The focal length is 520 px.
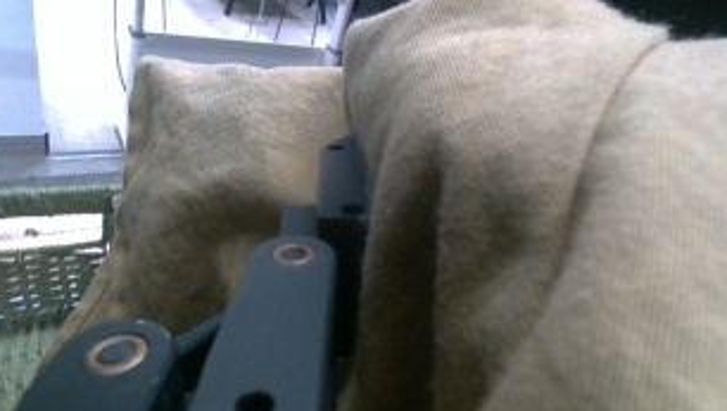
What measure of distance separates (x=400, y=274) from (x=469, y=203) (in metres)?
0.017

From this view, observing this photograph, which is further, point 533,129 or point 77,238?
point 77,238

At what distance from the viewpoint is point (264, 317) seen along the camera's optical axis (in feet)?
0.221

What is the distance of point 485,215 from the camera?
0.063 metres

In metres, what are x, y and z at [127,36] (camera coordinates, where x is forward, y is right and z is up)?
(1.672, -0.775, 0.552)

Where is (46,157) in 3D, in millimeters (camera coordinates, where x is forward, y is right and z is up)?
(1640, -1038, 156)

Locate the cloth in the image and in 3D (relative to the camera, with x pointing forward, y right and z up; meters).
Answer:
(550, 253), at (0.058, 0.021, -0.005)

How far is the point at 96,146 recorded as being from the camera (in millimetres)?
1765

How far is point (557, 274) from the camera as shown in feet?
0.188

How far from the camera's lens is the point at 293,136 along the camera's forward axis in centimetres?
11.8

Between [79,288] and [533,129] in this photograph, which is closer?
[533,129]

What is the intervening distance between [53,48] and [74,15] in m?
0.147

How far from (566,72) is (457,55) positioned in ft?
0.052

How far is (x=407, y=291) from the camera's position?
0.248 feet

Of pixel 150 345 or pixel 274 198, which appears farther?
pixel 274 198

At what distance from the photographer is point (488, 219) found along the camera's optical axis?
0.063 meters

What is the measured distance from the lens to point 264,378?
58mm

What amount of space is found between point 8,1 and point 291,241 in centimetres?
168.4
